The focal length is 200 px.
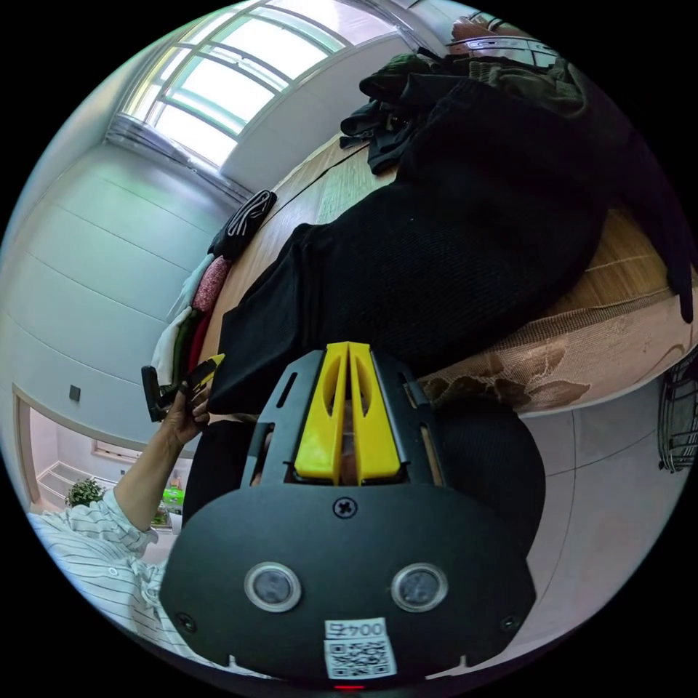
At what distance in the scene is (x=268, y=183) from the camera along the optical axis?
2796 millimetres

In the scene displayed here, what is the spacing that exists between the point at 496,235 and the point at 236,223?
68.42 inches

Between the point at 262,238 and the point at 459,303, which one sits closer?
the point at 459,303

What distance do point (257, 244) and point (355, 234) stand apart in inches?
44.32

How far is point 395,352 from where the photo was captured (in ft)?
0.91

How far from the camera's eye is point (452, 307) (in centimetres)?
24.0

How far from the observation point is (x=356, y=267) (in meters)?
0.37

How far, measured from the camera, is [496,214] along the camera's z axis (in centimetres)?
21.8

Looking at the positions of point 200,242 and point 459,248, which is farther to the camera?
point 200,242

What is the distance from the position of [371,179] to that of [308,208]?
0.38 meters

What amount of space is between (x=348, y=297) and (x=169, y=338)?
1.57 metres

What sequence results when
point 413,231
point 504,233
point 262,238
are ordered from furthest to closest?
point 262,238
point 413,231
point 504,233

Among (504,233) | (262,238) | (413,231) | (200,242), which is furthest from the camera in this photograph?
(200,242)

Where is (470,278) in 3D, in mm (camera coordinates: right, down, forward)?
(160, -100, 231)

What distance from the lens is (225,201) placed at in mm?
2890

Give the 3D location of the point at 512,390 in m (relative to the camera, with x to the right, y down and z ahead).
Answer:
(0.256, 0.056, 0.258)

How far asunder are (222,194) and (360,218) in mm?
4391

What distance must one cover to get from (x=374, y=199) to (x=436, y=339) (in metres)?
0.40

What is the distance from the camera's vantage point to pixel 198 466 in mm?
518

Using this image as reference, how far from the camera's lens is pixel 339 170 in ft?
2.64

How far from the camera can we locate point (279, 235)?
0.93 meters

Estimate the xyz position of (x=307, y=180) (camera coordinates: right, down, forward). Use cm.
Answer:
(-30.7, -123.8, 112.2)
